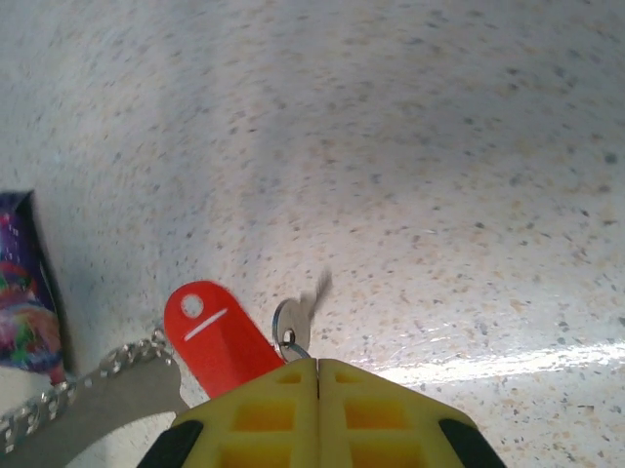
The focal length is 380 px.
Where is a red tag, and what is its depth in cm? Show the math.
Position in the image: (211, 331)
Opposite edges: (185, 360), (246, 314)
Apparent size = sqrt((246 - 185)**2 + (360 - 314)**2) = 76 px
Physical size ~ 2.1 cm
Depth = focal length * physical size / apparent size = 380 * 2.1 / 76 = 10.5 cm
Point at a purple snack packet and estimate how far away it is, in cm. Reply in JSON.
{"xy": [29, 319], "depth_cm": 31.5}
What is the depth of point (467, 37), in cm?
13.8
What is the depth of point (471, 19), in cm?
13.7
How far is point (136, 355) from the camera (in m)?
0.236
